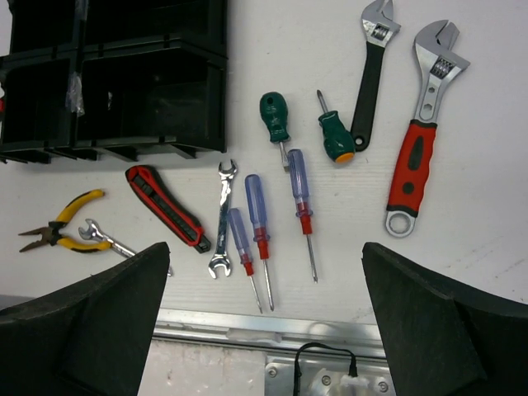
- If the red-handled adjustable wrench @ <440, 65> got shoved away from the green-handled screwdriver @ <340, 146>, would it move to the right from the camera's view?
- Yes.
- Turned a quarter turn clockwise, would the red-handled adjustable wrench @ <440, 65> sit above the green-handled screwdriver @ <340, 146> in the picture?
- No.
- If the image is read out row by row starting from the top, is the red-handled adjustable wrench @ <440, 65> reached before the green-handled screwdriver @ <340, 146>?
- Yes.
